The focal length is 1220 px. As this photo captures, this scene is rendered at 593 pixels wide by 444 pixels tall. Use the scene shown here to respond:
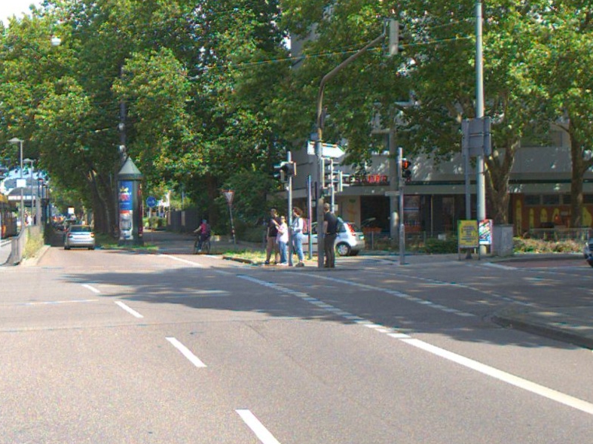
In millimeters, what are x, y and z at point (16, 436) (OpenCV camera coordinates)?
(-2121, 1559, 9062)

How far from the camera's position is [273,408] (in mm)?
10598

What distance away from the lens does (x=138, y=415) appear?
10196 millimetres

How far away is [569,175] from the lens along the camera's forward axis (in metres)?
74.5

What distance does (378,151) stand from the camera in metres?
63.1

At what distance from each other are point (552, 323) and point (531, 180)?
2240 inches

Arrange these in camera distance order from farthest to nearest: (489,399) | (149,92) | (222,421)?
(149,92)
(489,399)
(222,421)

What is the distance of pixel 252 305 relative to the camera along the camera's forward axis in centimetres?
2170

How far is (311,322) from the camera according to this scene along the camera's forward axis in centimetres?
1886

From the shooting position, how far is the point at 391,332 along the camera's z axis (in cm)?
1772

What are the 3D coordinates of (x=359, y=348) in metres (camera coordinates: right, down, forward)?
(0.78, 1.51, 15.52)

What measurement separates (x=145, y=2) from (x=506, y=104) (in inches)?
1050

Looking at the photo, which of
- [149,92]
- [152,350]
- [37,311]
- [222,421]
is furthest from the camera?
[149,92]

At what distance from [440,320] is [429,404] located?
8.77 metres

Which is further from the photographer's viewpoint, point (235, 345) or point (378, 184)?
point (378, 184)

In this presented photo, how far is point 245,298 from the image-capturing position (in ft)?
76.6

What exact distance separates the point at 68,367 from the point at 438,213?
60.9 meters

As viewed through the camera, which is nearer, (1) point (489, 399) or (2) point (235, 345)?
(1) point (489, 399)

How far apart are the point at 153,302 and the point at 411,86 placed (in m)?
38.7

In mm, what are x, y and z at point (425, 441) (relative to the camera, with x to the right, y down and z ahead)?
(945, 1550, 9188)

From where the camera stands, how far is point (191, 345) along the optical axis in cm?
1544

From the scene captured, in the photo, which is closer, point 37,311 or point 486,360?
point 486,360

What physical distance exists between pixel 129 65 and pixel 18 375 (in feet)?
211
